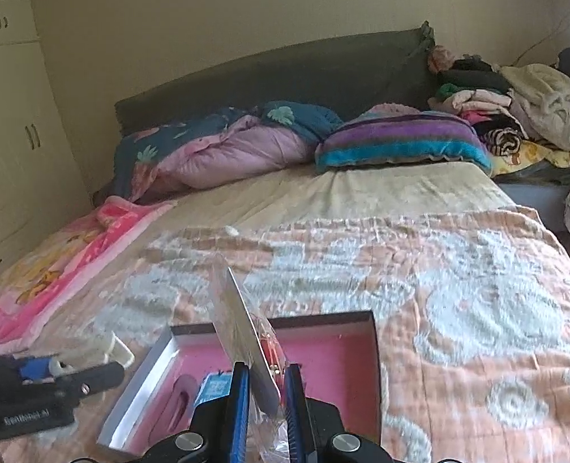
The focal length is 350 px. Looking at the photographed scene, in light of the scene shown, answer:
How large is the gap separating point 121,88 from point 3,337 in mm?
2286

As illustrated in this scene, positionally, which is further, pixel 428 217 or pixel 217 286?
pixel 428 217

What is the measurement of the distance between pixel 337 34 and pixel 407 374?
2169 millimetres

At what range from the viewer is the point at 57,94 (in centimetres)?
242.5

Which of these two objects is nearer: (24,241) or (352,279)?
(352,279)

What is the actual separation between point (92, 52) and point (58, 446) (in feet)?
9.515

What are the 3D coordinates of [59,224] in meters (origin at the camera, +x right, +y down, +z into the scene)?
(-1.856, -0.128, 2.460)

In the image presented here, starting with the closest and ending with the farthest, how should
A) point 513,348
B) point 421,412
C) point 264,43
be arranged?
point 421,412 < point 513,348 < point 264,43

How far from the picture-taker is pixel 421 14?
1759 millimetres

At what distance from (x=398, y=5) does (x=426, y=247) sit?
76.12 inches

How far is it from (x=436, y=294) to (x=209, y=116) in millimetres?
1320

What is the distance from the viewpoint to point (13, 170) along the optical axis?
2.036 metres

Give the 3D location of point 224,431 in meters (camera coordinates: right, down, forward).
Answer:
(-0.015, 0.050, 0.077)

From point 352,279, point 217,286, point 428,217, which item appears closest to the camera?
point 217,286

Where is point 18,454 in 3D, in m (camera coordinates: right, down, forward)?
(-0.387, 0.304, 0.310)

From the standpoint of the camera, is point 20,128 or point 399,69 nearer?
point 399,69

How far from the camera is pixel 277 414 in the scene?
125mm

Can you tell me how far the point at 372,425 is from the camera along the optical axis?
0.297m

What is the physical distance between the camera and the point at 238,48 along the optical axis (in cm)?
212.9

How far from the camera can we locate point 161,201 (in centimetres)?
146.5

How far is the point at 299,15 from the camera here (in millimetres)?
1962

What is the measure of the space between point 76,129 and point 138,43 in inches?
37.30

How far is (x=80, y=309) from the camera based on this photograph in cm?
68.2
